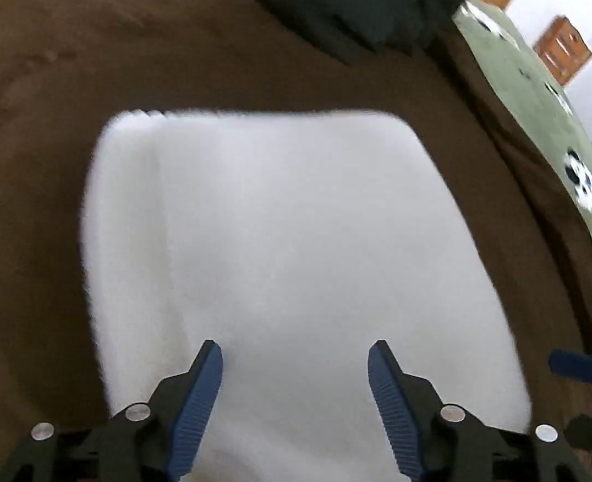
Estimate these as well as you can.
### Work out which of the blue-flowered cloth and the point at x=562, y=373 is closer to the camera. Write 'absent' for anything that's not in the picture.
absent

### I want to know how far the green blanket is from the camera. Roughly is fine. Write 'absent' for anything that's not in the picture.
About 45 centimeters.

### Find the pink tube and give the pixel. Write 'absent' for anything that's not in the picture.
absent

